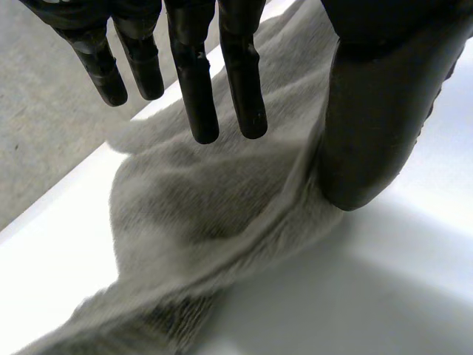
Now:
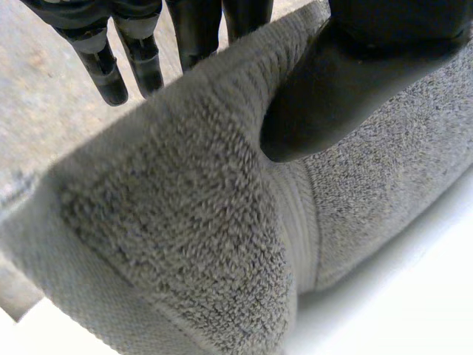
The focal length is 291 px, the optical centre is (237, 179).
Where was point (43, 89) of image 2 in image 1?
out of view
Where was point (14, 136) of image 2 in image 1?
out of view
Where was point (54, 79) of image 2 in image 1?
out of view
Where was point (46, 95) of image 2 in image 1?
out of view
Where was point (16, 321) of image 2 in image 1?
out of view
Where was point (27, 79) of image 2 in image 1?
out of view
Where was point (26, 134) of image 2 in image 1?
out of view
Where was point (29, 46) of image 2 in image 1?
out of view
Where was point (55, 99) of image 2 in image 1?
out of view
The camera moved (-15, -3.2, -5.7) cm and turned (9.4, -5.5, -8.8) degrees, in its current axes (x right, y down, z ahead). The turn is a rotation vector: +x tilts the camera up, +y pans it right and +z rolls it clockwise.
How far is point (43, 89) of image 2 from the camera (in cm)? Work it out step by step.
Match in image 1: out of view, so can't triangulate
Estimated depth ≈ 56.4 cm
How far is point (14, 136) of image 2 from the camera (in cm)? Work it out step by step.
Match in image 1: out of view, so can't triangulate
Estimated depth ≈ 55.2 cm
